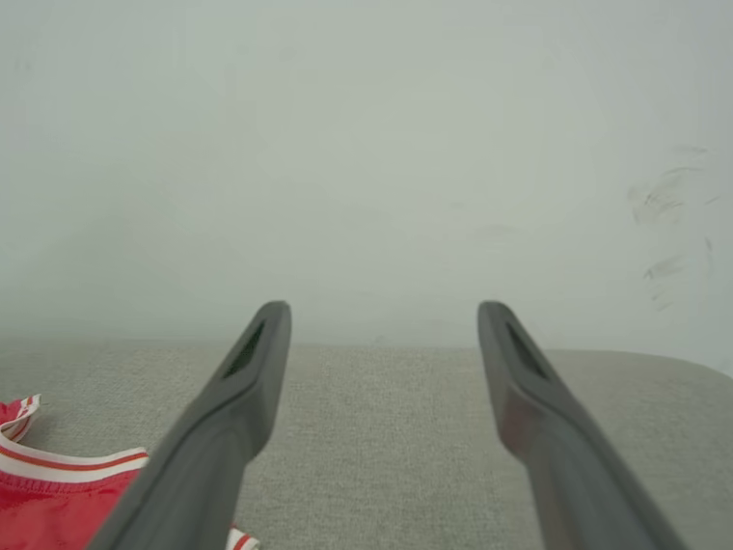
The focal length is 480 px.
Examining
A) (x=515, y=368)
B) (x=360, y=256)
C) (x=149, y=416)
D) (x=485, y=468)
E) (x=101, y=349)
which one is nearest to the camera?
(x=515, y=368)

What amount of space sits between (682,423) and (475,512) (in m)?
0.191

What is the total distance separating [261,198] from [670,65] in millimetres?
472

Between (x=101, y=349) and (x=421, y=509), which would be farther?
(x=101, y=349)

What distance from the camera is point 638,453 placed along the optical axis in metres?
0.298

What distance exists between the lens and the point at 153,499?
2.44 inches

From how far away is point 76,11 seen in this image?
50.5cm

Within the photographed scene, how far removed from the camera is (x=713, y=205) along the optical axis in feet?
1.750

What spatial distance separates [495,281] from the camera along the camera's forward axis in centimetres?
58.2

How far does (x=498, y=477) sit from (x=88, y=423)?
0.275m

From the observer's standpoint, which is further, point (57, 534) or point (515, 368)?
point (57, 534)

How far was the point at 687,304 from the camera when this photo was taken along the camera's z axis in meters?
0.578

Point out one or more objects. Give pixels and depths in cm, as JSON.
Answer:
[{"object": "pale wall", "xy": [381, 139], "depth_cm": 53.1}]

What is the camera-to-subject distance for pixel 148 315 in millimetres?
625

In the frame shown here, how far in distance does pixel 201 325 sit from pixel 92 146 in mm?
250

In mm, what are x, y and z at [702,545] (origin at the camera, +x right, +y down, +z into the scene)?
(178, 144, 233)

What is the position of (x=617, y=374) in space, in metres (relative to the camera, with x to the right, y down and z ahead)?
(0.217, 0.086, 0.393)

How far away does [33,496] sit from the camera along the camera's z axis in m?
0.252
